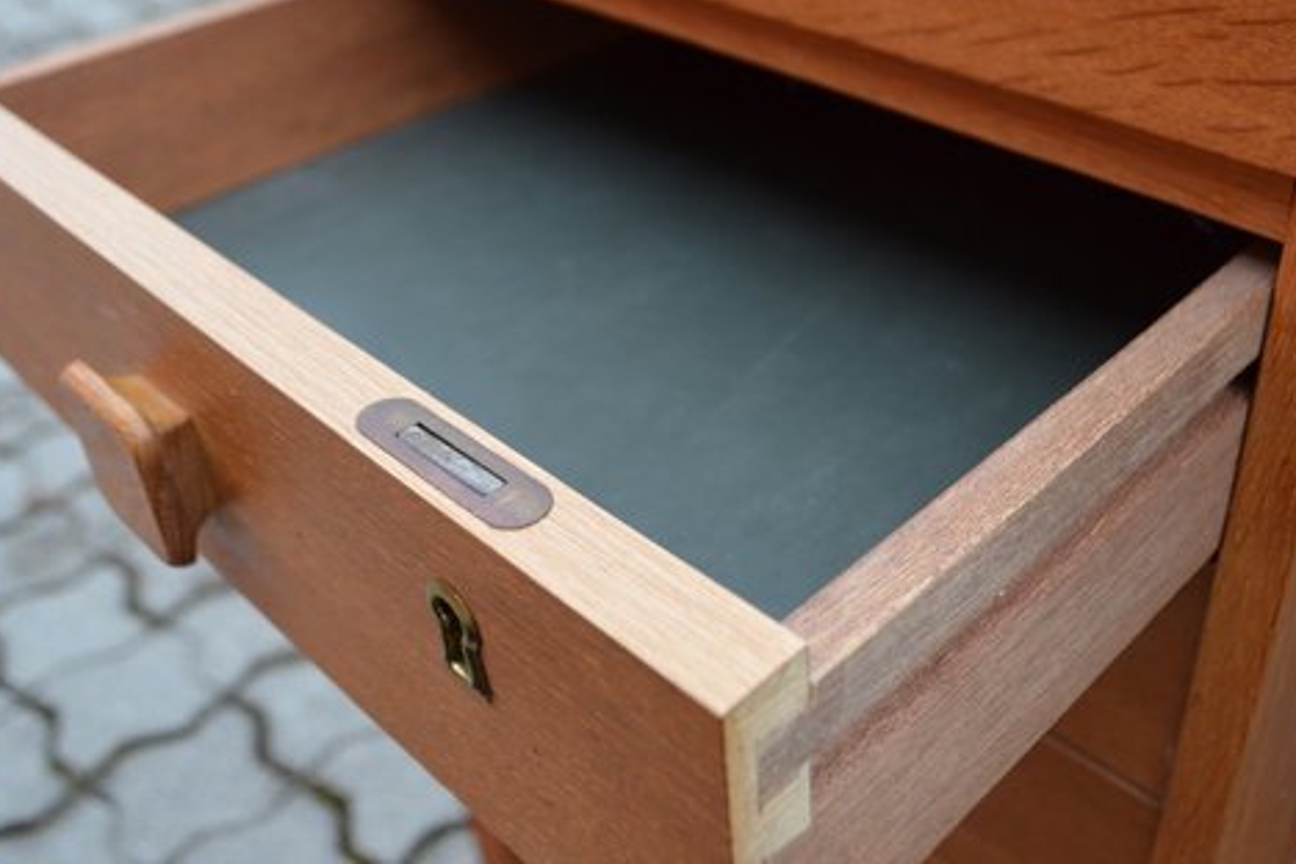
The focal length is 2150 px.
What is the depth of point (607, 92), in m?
0.716
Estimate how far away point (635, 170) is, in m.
0.659
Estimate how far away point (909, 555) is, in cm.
41.4
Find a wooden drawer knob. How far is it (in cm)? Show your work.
Position in the image: (142, 458)
Endpoints: (78, 361), (195, 558)
Apparent size = sqrt((195 - 78)^2 + (558 - 361)^2) = 229 px
Real size ≈ 5.2 cm
Distance = focal length * real size / apparent size = 2150 * 5.2 / 229 = 48.8 cm
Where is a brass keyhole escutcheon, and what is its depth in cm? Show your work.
Position in the image: (461, 638)
Endpoints: (436, 580), (488, 702)
Apparent size = sqrt((488 - 436)^2 + (702 - 580)^2) = 133 px
Real size ≈ 2.6 cm
Distance = focal length * real size / apparent size = 2150 * 2.6 / 133 = 42.0 cm
